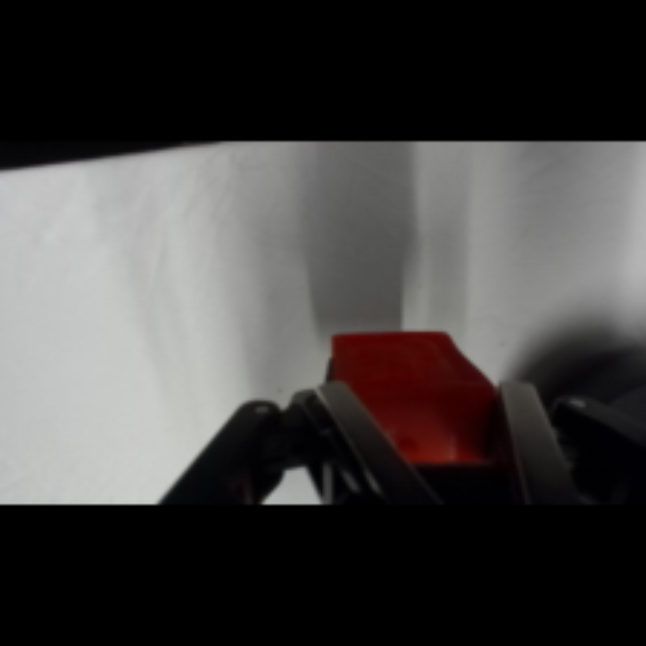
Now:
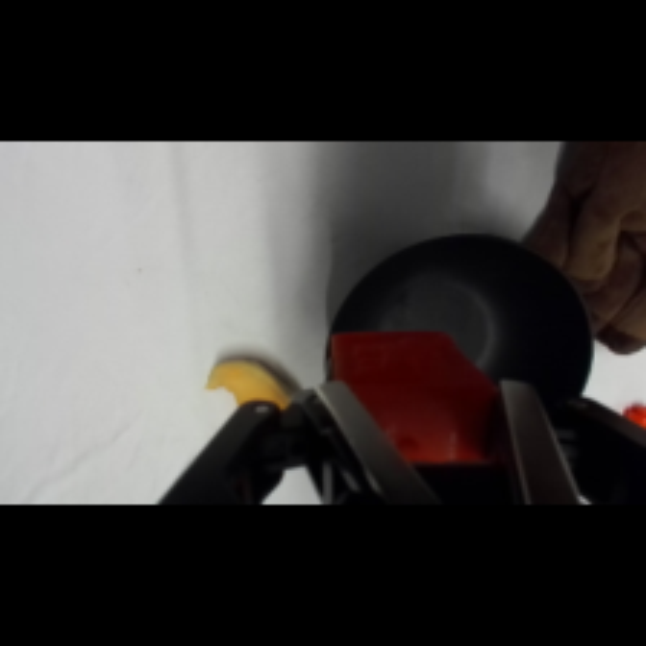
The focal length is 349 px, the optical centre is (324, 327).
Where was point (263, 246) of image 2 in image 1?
hidden
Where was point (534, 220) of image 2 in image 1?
out of view
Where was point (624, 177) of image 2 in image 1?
out of view
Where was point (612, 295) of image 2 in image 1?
out of view
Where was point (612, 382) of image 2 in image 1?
out of view
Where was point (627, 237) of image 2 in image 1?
out of view
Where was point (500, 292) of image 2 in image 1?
out of view
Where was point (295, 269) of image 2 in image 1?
hidden
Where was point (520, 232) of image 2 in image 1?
out of view
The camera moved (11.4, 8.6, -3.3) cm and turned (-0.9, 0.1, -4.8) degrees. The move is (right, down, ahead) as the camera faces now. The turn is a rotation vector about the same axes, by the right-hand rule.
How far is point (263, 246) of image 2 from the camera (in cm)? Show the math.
In image 1: hidden, so can't triangulate
Depth ≈ 27.7 cm
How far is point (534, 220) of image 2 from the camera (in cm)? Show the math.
In image 1: out of view, so can't triangulate
Depth ≈ 26.4 cm
